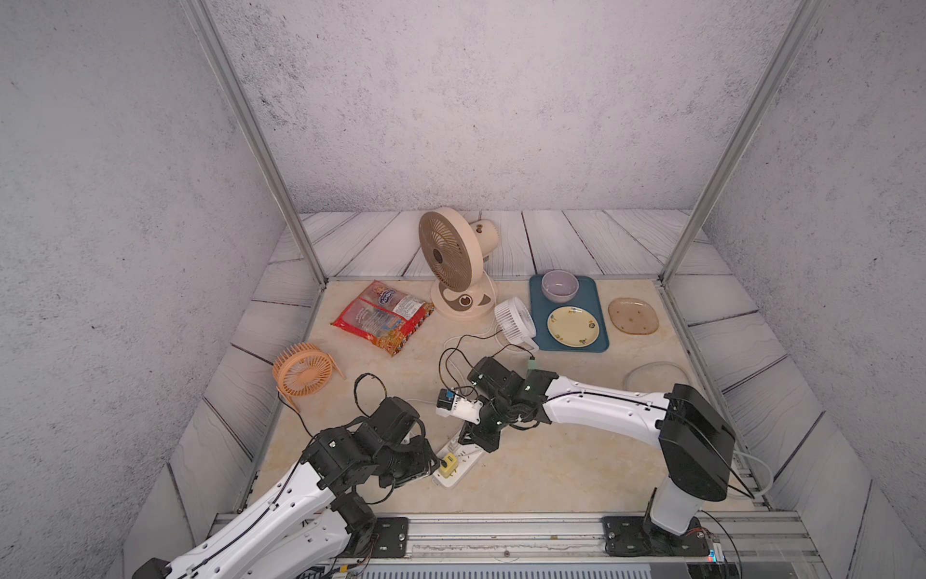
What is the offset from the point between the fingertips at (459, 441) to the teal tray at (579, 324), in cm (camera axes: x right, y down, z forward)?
35.0, -23.5, 31.2
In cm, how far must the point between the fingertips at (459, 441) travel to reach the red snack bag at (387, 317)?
44.7
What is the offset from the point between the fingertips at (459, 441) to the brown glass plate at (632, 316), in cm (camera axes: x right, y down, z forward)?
52.2, -25.8, 34.6
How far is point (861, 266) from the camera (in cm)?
63.6
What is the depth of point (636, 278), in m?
1.252
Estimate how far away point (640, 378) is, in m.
0.988
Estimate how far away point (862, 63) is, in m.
0.631
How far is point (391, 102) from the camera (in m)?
0.854
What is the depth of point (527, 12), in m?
0.732
